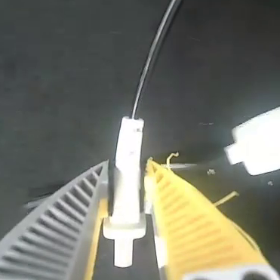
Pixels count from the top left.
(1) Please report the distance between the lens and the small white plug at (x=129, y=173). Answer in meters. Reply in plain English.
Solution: From the viewpoint of this photo, the small white plug at (x=129, y=173) is 0.136 m away.
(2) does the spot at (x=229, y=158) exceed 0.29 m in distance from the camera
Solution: No.
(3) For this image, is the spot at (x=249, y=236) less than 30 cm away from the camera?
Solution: Yes.
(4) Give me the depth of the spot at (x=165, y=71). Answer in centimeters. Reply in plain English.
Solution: Seen from the camera, the spot at (x=165, y=71) lies at a depth of 19.6 cm.
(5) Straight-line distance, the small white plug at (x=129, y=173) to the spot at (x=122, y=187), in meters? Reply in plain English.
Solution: Taking depth into account, the small white plug at (x=129, y=173) and the spot at (x=122, y=187) are 0.006 m apart.
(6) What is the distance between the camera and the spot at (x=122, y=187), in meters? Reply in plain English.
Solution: The spot at (x=122, y=187) sits 0.135 m from the camera.
